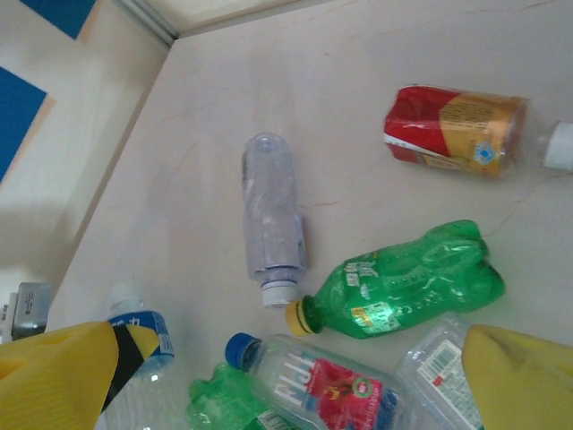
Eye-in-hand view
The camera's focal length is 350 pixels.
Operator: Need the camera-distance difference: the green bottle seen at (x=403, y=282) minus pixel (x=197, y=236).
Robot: Approximately -0.218 metres
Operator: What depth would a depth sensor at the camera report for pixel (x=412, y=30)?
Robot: Approximately 0.378 metres
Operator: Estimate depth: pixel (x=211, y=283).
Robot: Approximately 0.410 metres
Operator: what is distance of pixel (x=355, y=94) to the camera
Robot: Approximately 0.390 metres
